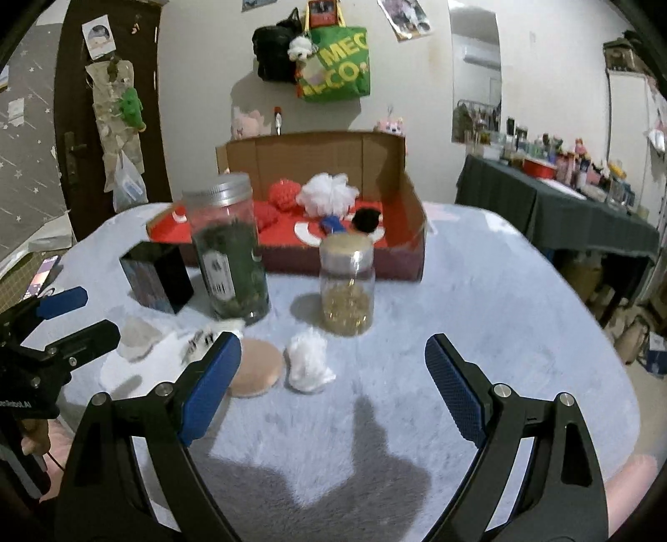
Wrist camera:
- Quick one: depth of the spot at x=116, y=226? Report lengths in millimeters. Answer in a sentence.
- The camera is 463 millimetres from the spot at x=116, y=226.
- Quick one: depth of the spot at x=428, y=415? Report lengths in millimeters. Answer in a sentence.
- The camera is 141 millimetres from the spot at x=428, y=415.
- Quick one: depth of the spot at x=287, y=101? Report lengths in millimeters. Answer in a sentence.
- The camera is 1132 millimetres from the spot at x=287, y=101.
